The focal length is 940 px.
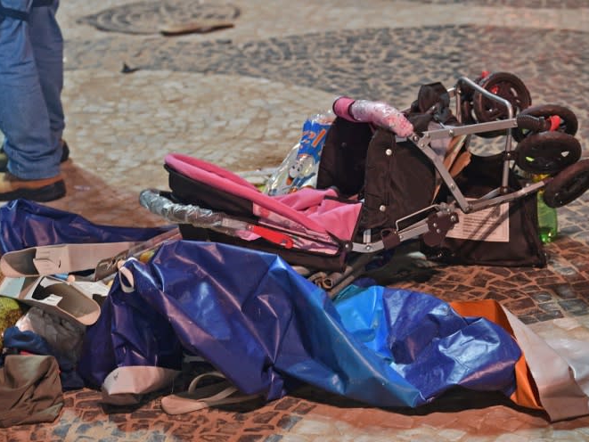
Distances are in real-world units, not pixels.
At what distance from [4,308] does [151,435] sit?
0.98m

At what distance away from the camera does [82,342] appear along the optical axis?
159 inches

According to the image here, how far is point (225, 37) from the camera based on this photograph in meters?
9.08

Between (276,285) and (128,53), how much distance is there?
17.9ft

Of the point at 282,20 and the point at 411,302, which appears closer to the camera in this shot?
the point at 411,302

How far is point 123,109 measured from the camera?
741 cm

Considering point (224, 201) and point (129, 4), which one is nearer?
point (224, 201)

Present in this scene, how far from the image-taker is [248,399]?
12.5ft

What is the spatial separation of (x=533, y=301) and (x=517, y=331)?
0.68 m

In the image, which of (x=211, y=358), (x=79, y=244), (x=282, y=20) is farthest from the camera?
(x=282, y=20)

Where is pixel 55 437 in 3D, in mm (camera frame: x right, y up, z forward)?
(-930, -845, 3689)

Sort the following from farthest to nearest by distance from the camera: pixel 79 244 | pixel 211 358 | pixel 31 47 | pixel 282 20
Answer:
pixel 282 20
pixel 31 47
pixel 79 244
pixel 211 358

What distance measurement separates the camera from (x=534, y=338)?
3703 mm

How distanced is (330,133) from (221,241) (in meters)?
0.81

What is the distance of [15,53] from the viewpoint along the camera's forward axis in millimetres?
5753

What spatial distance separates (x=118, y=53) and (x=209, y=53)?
2.82 feet

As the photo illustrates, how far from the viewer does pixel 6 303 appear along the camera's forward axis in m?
4.18

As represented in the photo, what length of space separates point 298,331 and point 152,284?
61 cm

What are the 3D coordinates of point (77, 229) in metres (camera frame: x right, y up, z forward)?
(-1.10, -0.04, 4.82)

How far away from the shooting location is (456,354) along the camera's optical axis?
3708mm

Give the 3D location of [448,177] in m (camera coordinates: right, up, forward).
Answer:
(0.70, 0.20, 4.26)

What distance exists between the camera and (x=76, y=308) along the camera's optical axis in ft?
13.4
